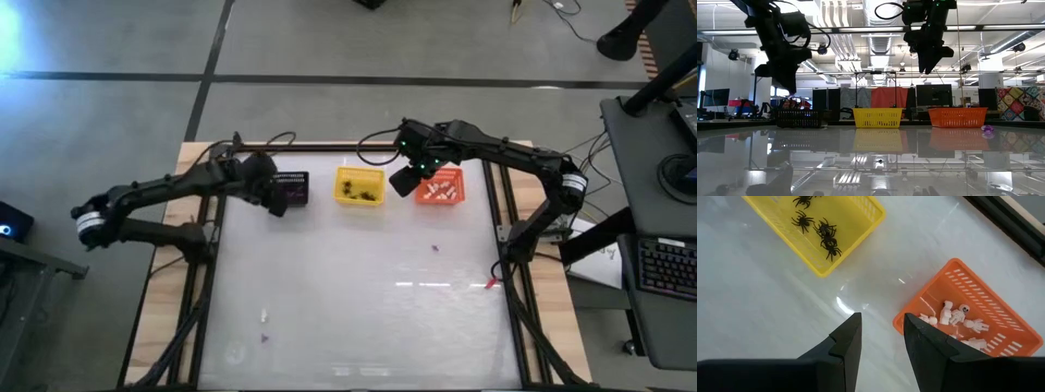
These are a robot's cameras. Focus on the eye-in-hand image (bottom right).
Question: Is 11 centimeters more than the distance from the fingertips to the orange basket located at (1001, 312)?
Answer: no

